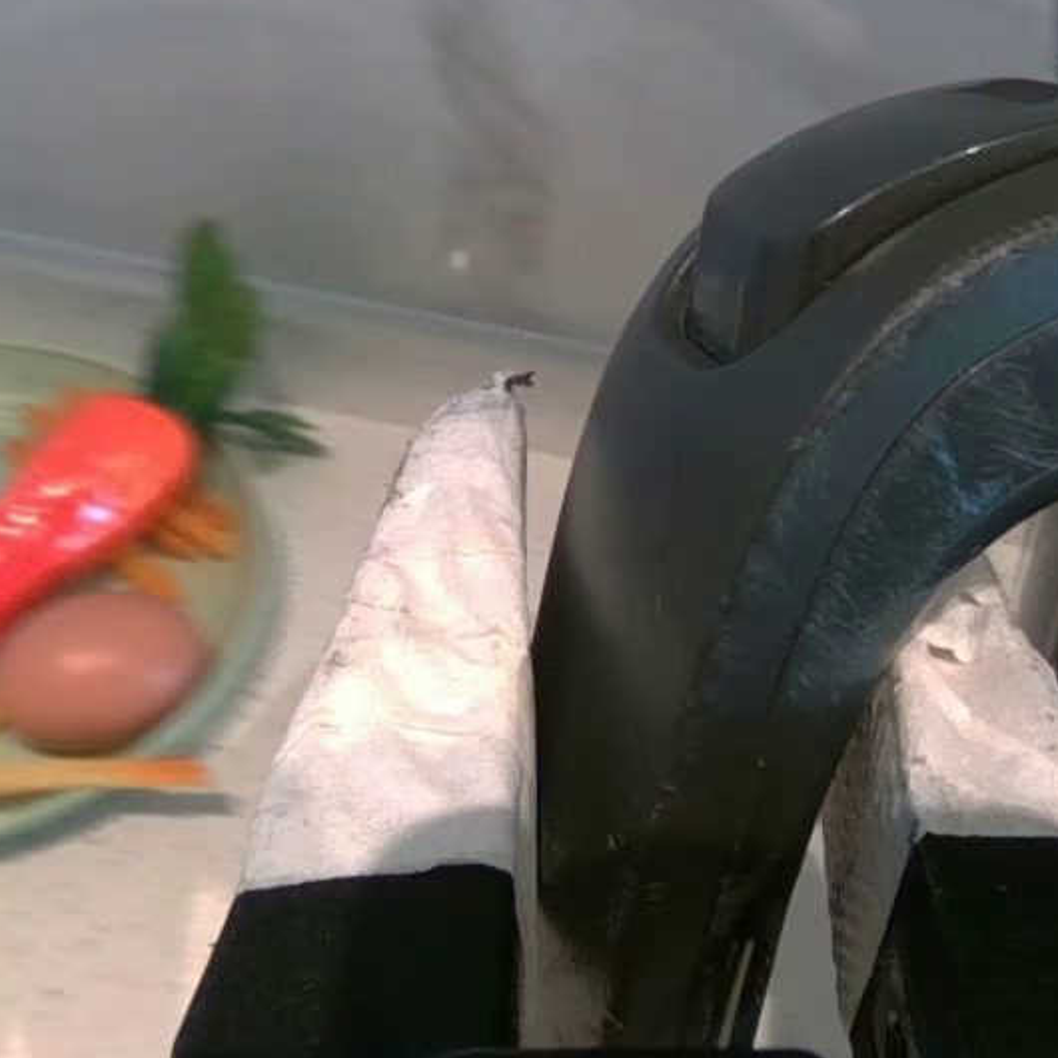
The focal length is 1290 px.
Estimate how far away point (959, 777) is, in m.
0.087
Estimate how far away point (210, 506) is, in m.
0.437
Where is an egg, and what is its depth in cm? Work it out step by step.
Position in the image: (104, 655)
Edge pixels: (12, 728), (173, 607)
Span in the image = √((173 - 12)² + (728 - 607)²) = 201 px
Actual span ≈ 5.4 cm
Depth = focal length · actual span / span in the image = 1290 · 5.4 / 201 = 34.7 cm
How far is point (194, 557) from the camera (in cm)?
43.0
